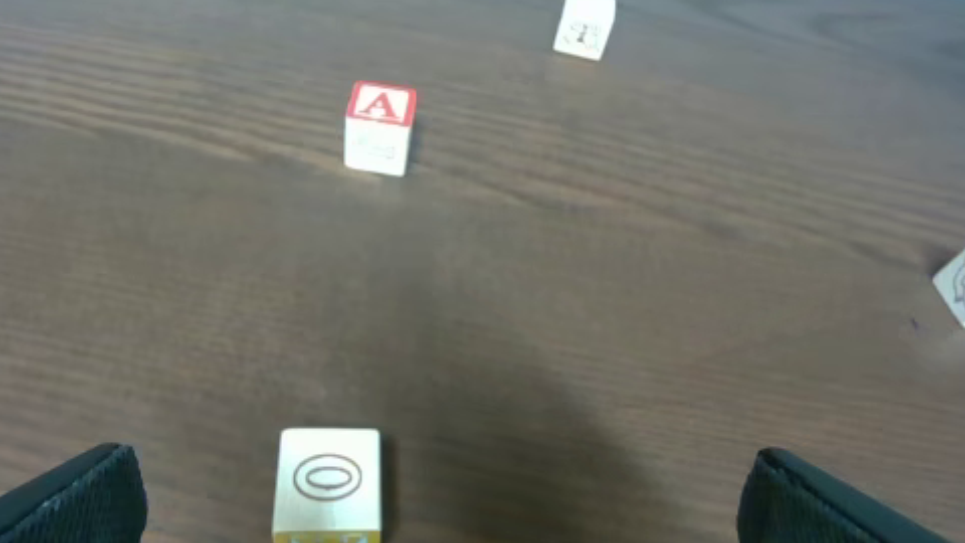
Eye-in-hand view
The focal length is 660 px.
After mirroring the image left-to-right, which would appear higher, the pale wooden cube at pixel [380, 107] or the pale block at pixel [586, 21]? the pale block
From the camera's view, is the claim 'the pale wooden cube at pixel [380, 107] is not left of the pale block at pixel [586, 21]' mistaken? yes
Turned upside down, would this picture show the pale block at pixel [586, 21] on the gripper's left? yes
